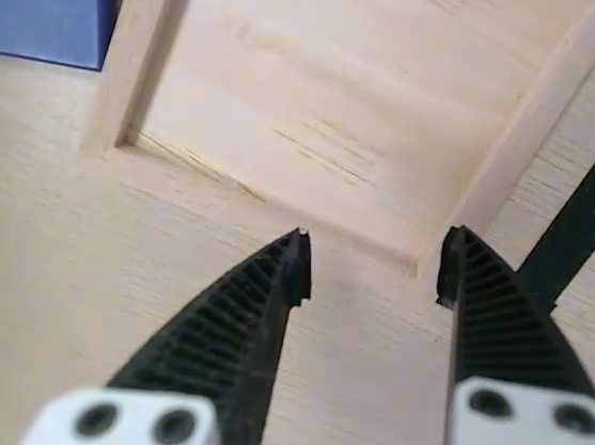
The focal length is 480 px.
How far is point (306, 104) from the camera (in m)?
0.146
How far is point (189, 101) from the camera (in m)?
0.146
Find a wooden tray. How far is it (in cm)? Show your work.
Position in the image: (376, 81)
Edges: (99, 100), (567, 100)
Size in pixels = 567 - 99 = 468 px
Physical size ≈ 13.6 cm
Distance from the camera = focal length · physical size / size in pixels = 480 · 13.6 / 468 = 13.9 cm
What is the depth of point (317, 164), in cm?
15.2
